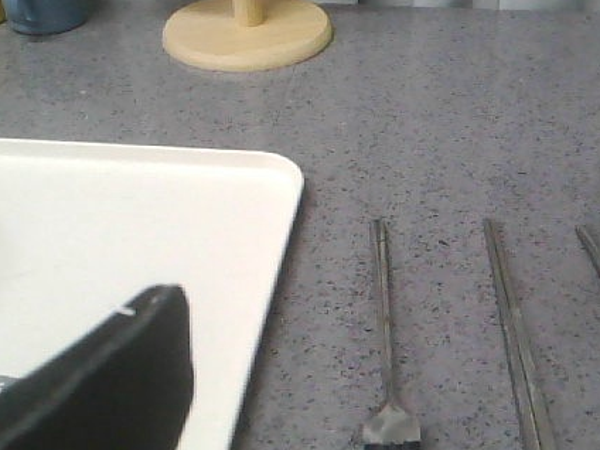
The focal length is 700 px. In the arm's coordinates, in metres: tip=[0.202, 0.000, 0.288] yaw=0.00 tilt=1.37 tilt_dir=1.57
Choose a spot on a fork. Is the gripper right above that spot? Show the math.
Fork: at (391, 435)
Spot straight below the gripper: below the image
Error right in the image ≈ -0.014 m
Error up in the image ≈ 0.100 m
Image right, in the arm's axes = (cos(yaw), sin(yaw)) = (cos(0.00), sin(0.00)) = (1.000, 0.000)
Image up, in the arm's axes = (-sin(yaw), cos(yaw)) = (0.000, 1.000)
Move = error right * image right + error up * image up = -0.014 * (1.000, 0.000) + 0.100 * (0.000, 1.000) = (-0.014, 0.100) m
New position = tip + move = (0.202, 0.000) + (-0.014, 0.100) = (0.188, 0.100) m
Length of the move = sqrt((-0.014)^2 + 0.100^2) = 0.101 m
Lined up (within 0.02 m)? 0.101 >= 0.02, so no
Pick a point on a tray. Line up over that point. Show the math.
Tray: at (67, 227)
Spot straight below the gripper: below the image
Error right in the image ≈ -0.201 m
Error up in the image ≈ 0.232 m
Image right, in the arm's axes = (cos(yaw), sin(yaw)) = (cos(0.00), sin(0.00)) = (1.000, 0.000)
Image up, in the arm's axes = (-sin(yaw), cos(yaw)) = (0.000, 1.000)
Move = error right * image right + error up * image up = -0.201 * (1.000, 0.000) + 0.232 * (0.000, 1.000) = (-0.201, 0.232) m
New position = tip + move = (0.202, 0.000) + (-0.201, 0.232) = (0.001, 0.232) m
Length of the move = sqrt((-0.201)^2 + 0.232^2) = 0.307 m
Already lined up (within 0.02 m)? 0.307 >= 0.02, so no
